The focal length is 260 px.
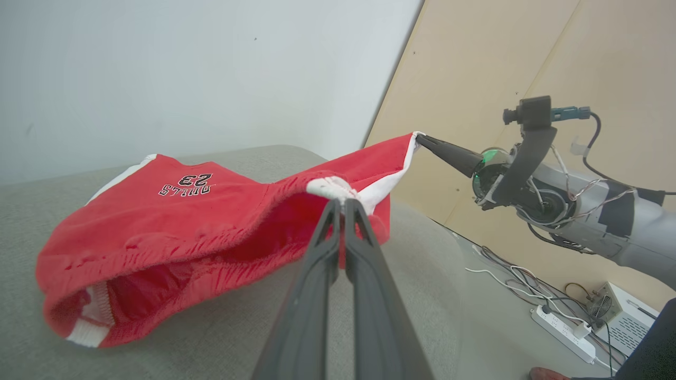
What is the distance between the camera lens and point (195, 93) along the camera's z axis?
1.752ft

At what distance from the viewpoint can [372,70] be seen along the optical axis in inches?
44.50

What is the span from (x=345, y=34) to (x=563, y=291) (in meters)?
1.474

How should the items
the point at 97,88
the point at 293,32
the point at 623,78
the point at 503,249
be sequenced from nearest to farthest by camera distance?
the point at 97,88, the point at 293,32, the point at 623,78, the point at 503,249

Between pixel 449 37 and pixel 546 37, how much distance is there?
0.357 meters

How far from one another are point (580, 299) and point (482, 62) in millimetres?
1169

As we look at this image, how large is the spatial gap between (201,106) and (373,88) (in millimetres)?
862

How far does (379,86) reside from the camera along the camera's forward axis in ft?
4.124

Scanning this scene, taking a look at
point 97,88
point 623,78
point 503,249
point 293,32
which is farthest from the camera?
point 503,249

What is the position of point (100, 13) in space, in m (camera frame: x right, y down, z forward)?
(-0.356, -0.278, 0.351)

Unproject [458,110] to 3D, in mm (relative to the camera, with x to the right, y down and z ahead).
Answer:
(523, -413, 1144)

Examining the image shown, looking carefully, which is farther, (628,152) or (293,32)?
(628,152)

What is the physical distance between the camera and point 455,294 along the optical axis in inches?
16.03

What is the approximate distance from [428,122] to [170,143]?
1061 mm

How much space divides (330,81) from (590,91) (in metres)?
0.967

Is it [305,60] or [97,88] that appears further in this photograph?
[305,60]

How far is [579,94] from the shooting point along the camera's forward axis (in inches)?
37.19

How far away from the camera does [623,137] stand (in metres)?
0.904

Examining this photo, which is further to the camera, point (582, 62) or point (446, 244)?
point (582, 62)

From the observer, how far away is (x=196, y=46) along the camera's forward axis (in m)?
0.491

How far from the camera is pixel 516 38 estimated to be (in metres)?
0.985

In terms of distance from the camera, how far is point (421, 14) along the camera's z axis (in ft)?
3.652

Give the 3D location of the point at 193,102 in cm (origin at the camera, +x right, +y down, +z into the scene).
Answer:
(-31.6, -21.3, 53.9)
